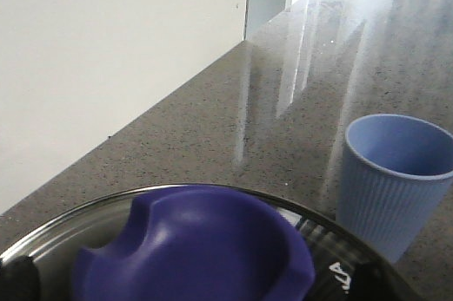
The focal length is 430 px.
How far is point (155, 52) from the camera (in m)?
0.528
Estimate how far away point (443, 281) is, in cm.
34.6
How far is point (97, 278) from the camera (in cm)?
10.8
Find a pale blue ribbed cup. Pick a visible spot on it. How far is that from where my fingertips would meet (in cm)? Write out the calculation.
Where the fingertips would meet: pixel (195, 289), depth ≈ 11.6 cm
Pale blue ribbed cup: pixel (402, 163), depth ≈ 35.0 cm
Ahead = object depth - fingertip depth = 35.0 - 11.6 = 23.4 cm
Right of the fingertips ≈ 16.7 cm
Down from the fingertips ≈ -3.7 cm
Total distance = √(ahead² + right² + down²) = √(23.4² + 16.7² + (-3.7)²) = 29.0 cm
